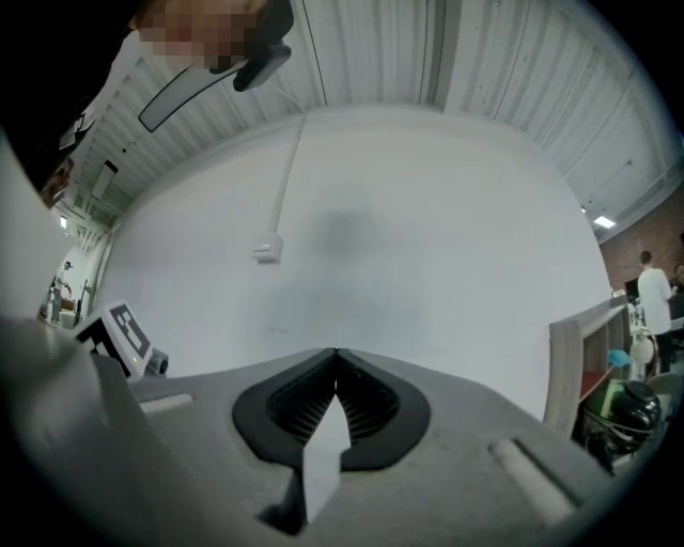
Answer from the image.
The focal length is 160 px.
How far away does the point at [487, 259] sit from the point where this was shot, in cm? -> Looks like 41.2cm.
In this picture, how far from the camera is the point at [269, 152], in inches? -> Around 29.2in.
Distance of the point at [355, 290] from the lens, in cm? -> Its depth is about 44.8cm.
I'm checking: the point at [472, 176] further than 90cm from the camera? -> Nope
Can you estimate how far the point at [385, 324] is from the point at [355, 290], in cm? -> The distance is about 12.3cm.
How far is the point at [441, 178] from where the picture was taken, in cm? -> 52.8cm, roughly.
